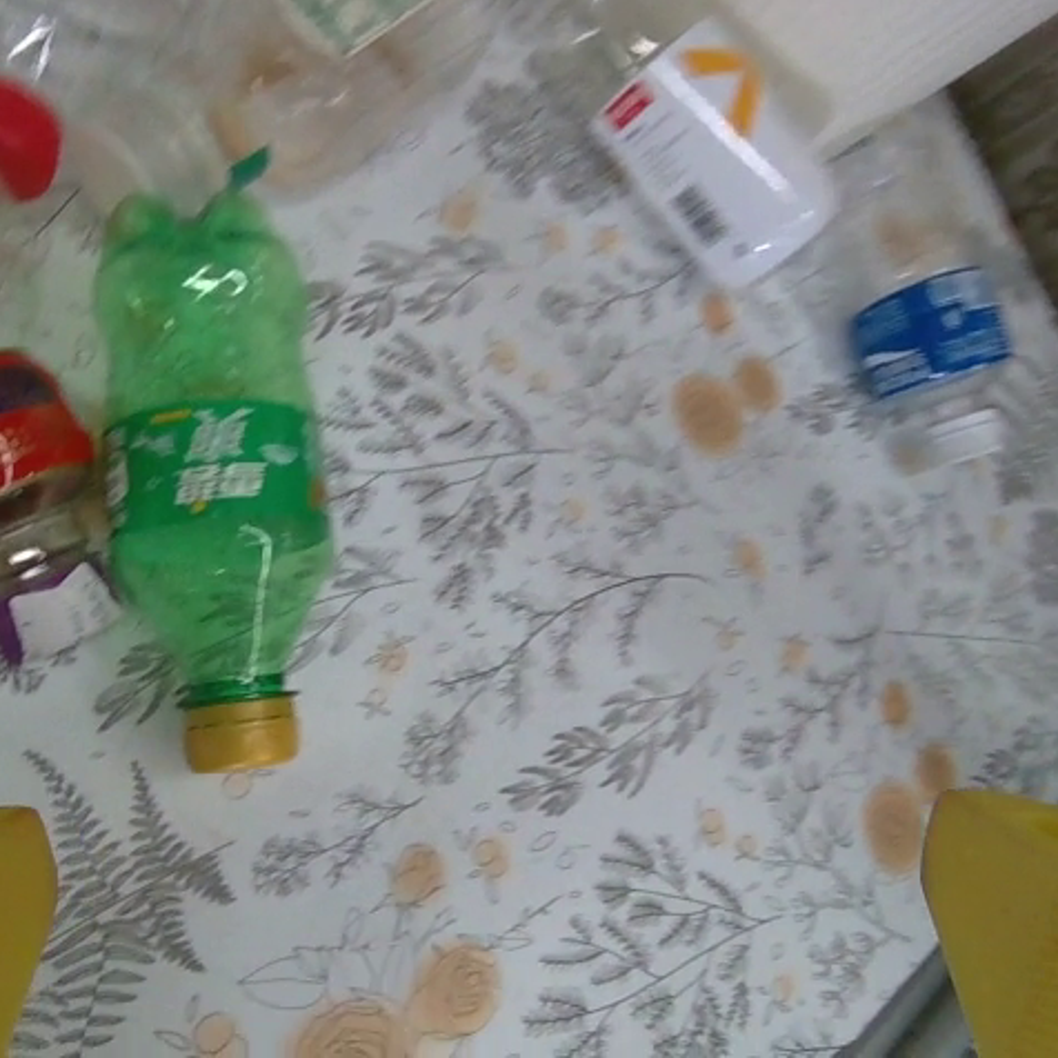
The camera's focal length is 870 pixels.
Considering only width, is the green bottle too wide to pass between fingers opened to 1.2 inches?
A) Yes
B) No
A

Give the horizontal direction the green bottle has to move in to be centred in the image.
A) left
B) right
B

